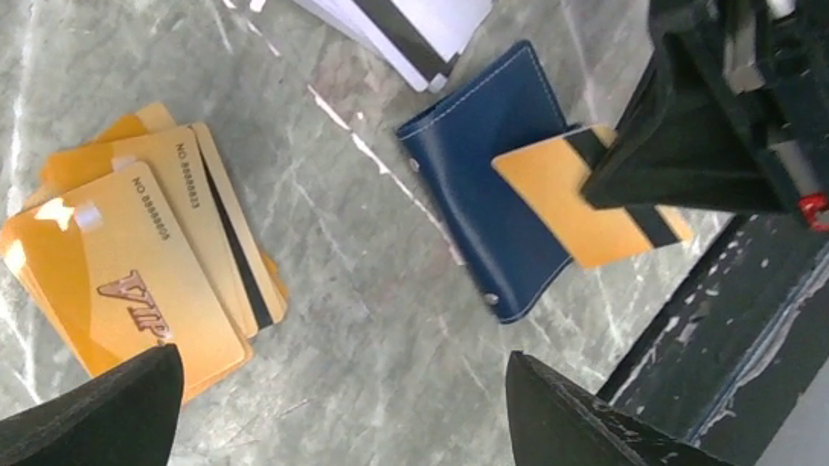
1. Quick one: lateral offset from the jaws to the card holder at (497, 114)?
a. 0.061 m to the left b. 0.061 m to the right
b.
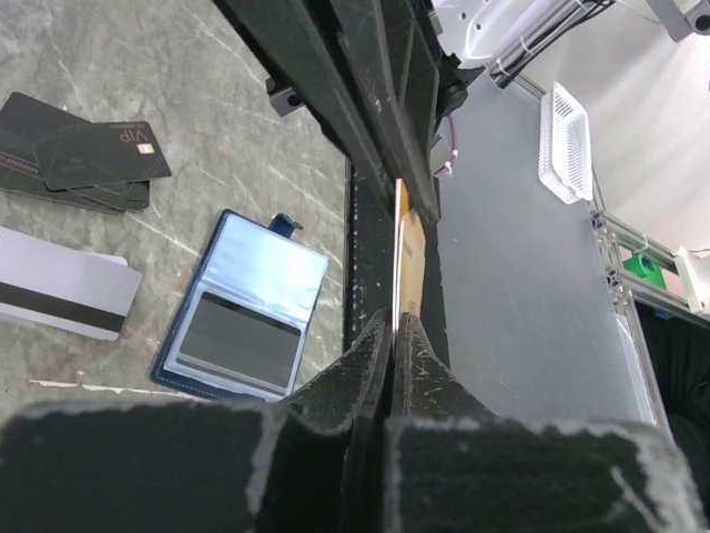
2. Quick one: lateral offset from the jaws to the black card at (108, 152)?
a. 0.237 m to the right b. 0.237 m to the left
b.
